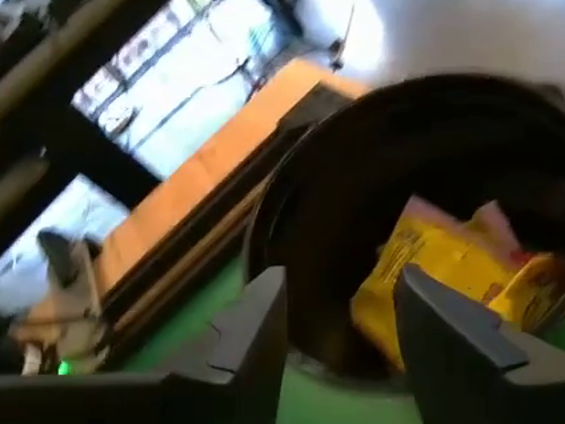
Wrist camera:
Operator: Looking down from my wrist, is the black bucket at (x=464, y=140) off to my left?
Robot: no
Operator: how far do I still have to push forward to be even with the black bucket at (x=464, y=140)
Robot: 0.127 metres
